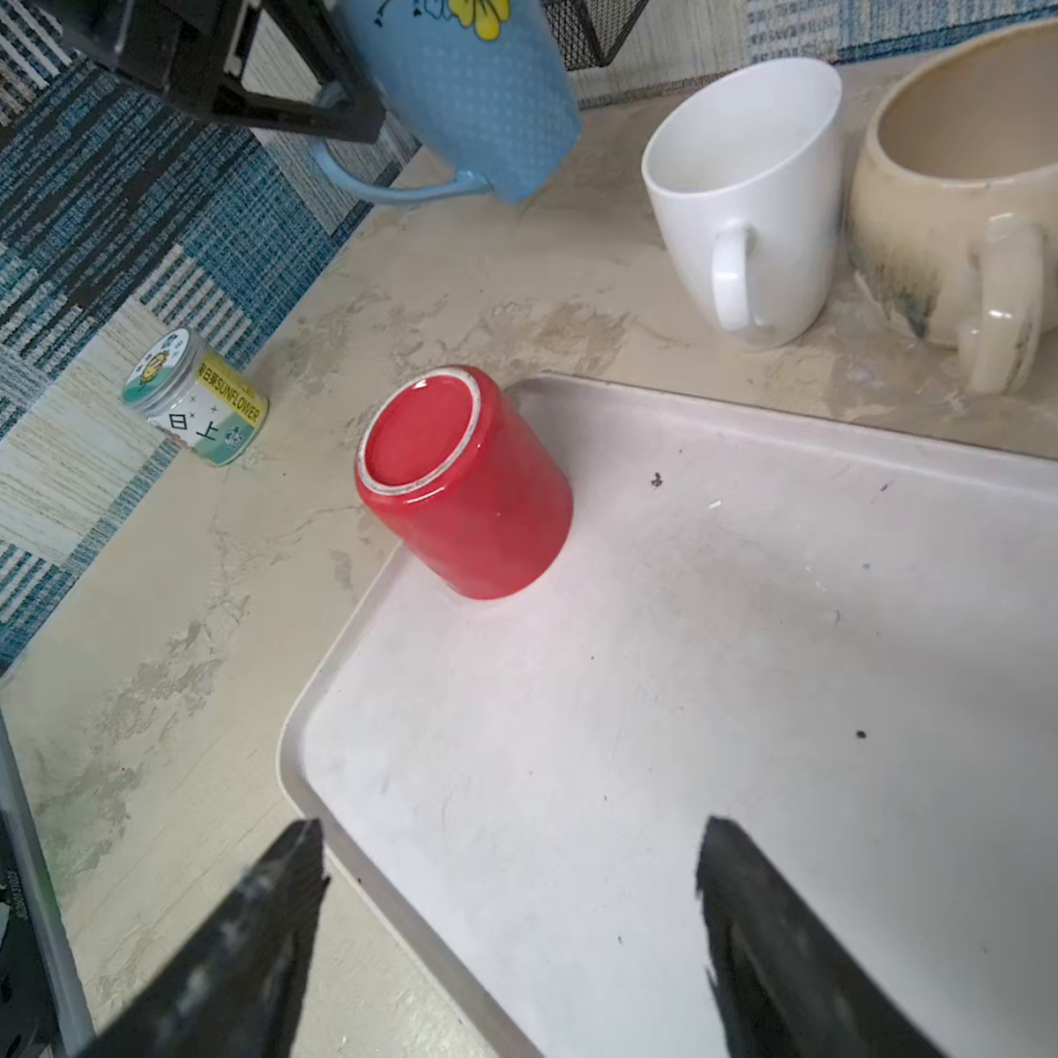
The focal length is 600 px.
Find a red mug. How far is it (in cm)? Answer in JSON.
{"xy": [459, 479], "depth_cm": 26.6}
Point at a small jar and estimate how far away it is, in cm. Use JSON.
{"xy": [189, 391], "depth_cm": 49.9}
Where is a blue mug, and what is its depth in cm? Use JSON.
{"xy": [465, 71], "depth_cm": 24.2}
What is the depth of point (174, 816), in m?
0.36
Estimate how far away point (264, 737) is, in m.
0.36
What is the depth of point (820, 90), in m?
0.25
